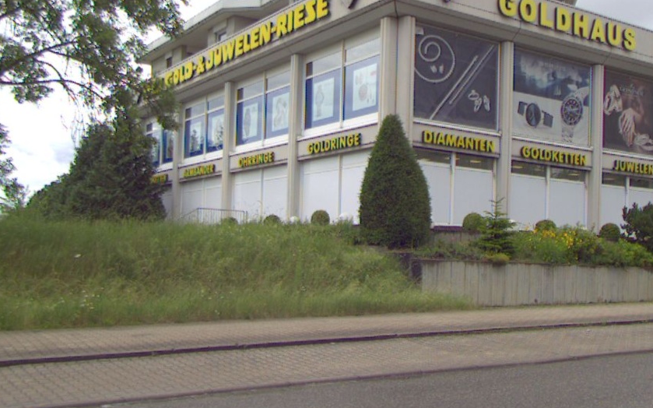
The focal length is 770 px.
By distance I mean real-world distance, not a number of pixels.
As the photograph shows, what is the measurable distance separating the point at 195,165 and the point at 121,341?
29222mm

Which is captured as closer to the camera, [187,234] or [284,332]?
[284,332]

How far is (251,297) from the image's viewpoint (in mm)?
15311

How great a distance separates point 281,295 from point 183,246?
12.0 ft

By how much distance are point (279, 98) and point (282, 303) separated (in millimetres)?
19269

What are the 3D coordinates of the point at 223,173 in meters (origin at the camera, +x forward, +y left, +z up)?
(36.97, 4.96, 1.40)

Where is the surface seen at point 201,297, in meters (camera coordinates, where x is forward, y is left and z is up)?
(14.72, 2.42, -1.74)

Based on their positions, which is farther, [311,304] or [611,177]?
[611,177]

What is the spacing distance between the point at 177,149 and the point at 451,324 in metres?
30.8

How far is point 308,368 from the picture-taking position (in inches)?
383

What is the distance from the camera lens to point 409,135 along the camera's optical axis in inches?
1057

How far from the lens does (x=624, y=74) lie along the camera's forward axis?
112 feet

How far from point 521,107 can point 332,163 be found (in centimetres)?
772

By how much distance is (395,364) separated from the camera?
10.2m

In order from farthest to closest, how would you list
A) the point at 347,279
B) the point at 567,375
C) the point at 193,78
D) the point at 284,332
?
the point at 193,78
the point at 347,279
the point at 284,332
the point at 567,375

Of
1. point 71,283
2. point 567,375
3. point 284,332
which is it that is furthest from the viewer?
point 71,283

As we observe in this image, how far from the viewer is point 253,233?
1924cm

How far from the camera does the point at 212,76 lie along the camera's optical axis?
124ft

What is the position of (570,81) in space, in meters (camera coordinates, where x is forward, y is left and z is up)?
(31.89, -10.00, 4.83)

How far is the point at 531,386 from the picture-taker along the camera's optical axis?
8.56 metres

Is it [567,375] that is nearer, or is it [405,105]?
[567,375]

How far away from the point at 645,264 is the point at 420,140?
842 centimetres

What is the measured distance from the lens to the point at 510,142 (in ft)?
97.6
